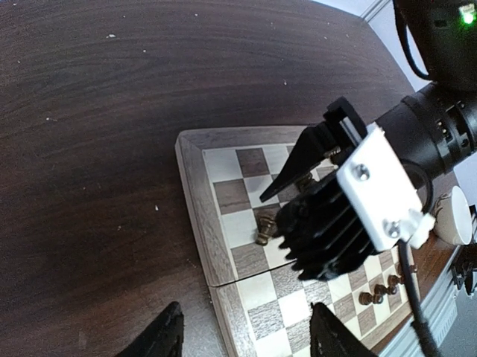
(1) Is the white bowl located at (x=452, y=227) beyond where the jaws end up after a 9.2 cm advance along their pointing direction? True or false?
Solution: True
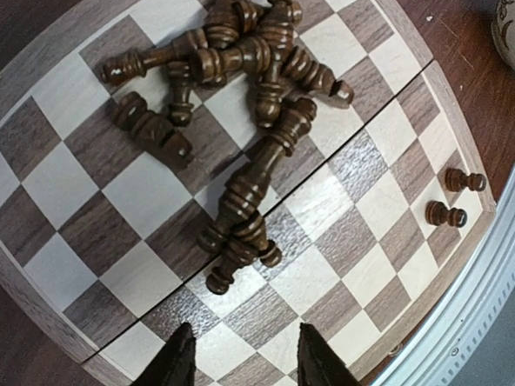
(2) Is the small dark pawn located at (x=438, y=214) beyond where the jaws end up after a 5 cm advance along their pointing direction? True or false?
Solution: True
